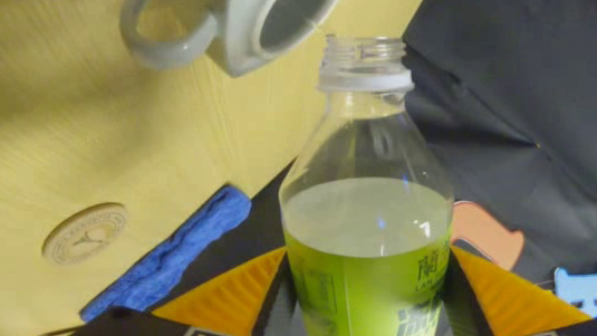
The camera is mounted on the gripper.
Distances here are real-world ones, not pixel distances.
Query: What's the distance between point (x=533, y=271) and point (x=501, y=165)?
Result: 38.9 centimeters
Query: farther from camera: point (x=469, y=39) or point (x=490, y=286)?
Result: point (x=469, y=39)
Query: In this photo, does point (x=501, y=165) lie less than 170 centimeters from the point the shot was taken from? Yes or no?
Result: yes
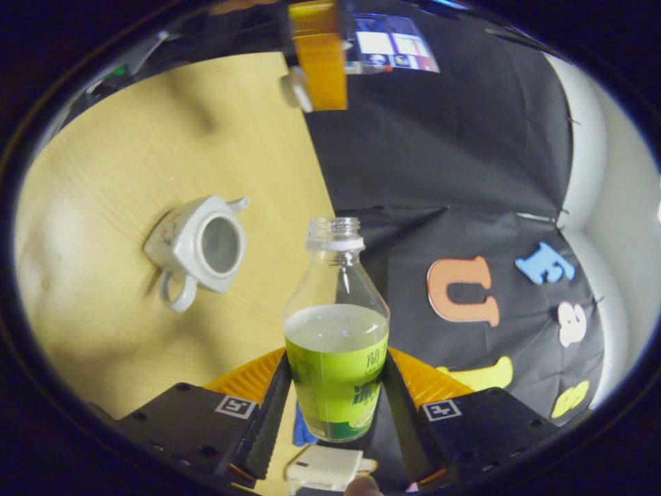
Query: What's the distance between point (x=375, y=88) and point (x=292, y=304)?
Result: 116.1 centimeters
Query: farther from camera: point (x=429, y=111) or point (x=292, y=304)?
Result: point (x=429, y=111)
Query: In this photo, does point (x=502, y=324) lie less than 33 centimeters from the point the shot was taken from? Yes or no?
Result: no
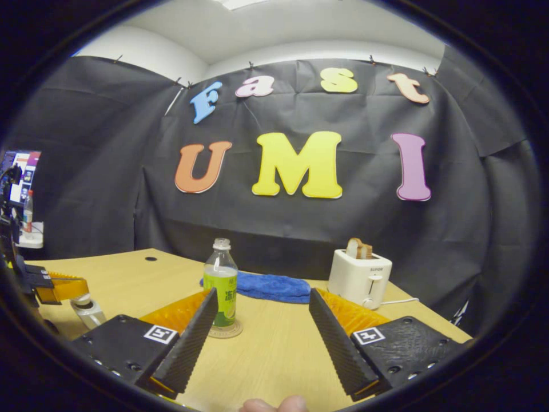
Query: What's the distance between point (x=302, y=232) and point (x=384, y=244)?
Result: 32.1 centimeters
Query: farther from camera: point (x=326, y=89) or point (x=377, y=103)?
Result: point (x=326, y=89)
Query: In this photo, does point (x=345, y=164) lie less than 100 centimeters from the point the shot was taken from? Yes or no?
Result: yes
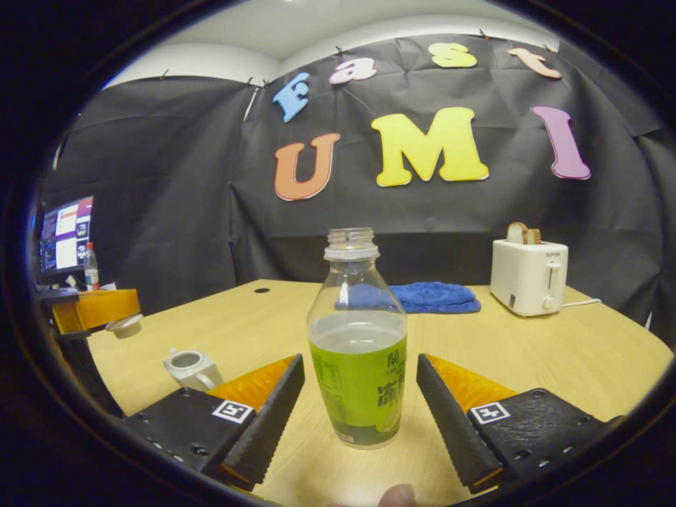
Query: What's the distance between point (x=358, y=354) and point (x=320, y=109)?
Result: 113.4 centimeters
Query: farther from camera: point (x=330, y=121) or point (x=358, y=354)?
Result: point (x=330, y=121)
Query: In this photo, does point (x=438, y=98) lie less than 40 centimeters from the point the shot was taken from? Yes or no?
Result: no
